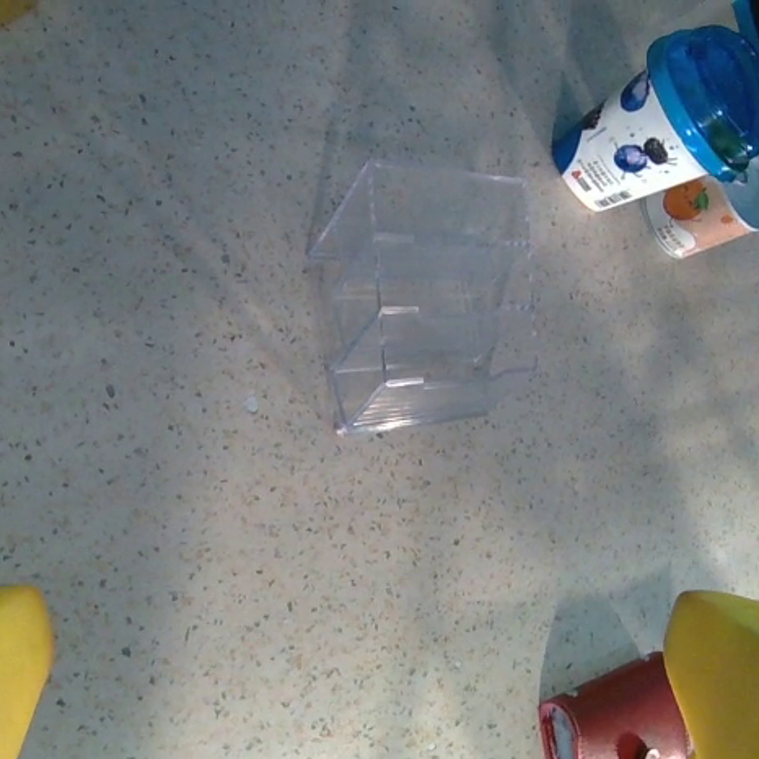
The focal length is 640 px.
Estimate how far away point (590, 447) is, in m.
0.420
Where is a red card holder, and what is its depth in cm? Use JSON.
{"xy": [598, 728], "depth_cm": 34.2}
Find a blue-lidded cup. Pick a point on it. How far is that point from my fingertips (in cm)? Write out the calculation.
Where the fingertips would meet: pixel (355, 622), depth ≈ 9.3 cm
Blue-lidded cup: pixel (689, 118), depth ≈ 37.2 cm
Ahead = object depth − fingertip depth = 37.2 − 9.3 = 27.9 cm
Right of the fingertips ≈ 20.2 cm
Down from the fingertips ≈ -19.5 cm
Straight-line distance = √(ahead² + right² + down²) = √(27.9² + 20.2² + (-19.5)²) = 39.6 cm
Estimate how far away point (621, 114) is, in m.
0.403
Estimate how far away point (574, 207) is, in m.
0.460
